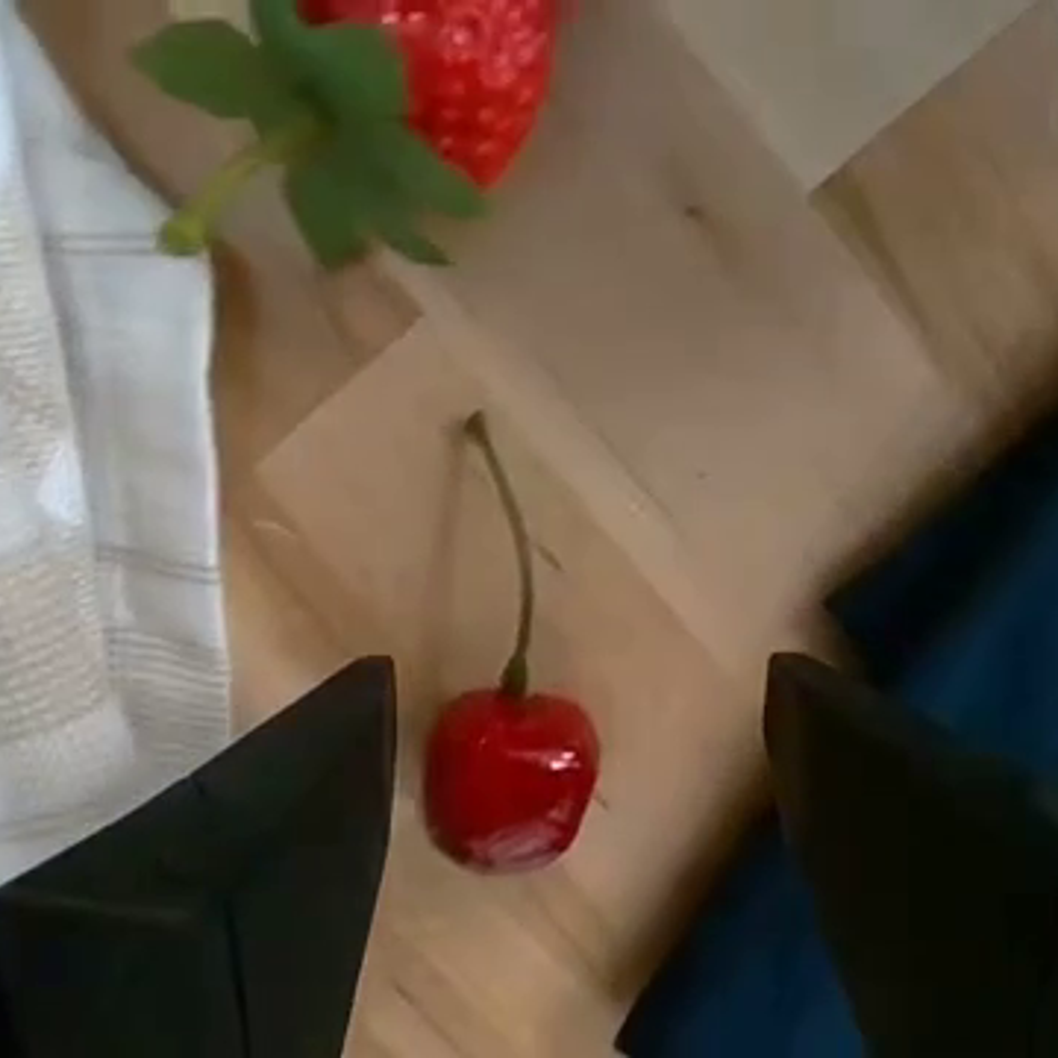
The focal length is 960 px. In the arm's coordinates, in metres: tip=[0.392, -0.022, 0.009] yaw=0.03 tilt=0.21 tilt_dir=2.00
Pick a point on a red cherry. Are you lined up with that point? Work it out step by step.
Red cherry: at (509, 771)
Where the gripper would land: (595, 650)
Gap right in the picture ≈ -0.010 m
Gap up in the picture ≈ -0.010 m
Picture right, in the arm's axes = (cos(yaw), sin(yaw)) = (cos(0.03), sin(0.03)) = (1.000, 0.030)
Picture up, in the arm's axes = (-sin(yaw), cos(yaw)) = (-0.030, 1.000)
Move = gap right × picture right + gap up × picture up = -0.010 × (1.000, 0.030) + (-0.010) × (-0.030, 1.000) = (-0.010, -0.010) m
Target = tip + move = (0.392, -0.022) + (-0.010, -0.010) = (0.382, -0.032) m
Distance to move = √((-0.010)² + (-0.010)²) = 0.014 m
Lined up (within 0.02 m)? 0.014 < 0.02, so yes
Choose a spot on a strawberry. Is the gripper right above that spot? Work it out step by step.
Strawberry: at (424, 60)
Where the gripper would land: (595, 650)
Gap right in the picture ≈ -0.017 m
Gap up in the picture ≈ 0.064 m
Picture right, in the arm's axes = (cos(yaw), sin(yaw)) = (cos(0.03), sin(0.03)) = (1.000, 0.030)
Picture up, in the arm's axes = (-sin(yaw), cos(yaw)) = (-0.030, 1.000)
Move = gap right × picture right + gap up × picture up = -0.017 × (1.000, 0.030) + 0.064 × (-0.030, 1.000) = (-0.019, 0.063) m
Target = tip + move = (0.392, -0.022) + (-0.019, 0.063) = (0.373, 0.041) m
Distance to move = √((-0.019)² + 0.063²) = 0.066 m
Lined up (within 0.02 m)? 0.066 ≥ 0.02, so no
